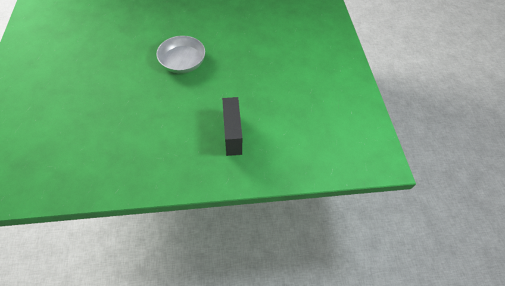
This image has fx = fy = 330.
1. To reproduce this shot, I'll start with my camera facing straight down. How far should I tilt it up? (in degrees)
31
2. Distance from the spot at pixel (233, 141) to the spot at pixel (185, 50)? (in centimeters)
34.2
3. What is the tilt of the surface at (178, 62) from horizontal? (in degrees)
0
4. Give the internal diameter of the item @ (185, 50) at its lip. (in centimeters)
11.7
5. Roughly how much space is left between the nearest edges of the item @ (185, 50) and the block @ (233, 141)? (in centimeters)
14.7
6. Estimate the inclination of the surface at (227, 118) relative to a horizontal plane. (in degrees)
0
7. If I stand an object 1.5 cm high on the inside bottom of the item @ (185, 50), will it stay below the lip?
Yes.
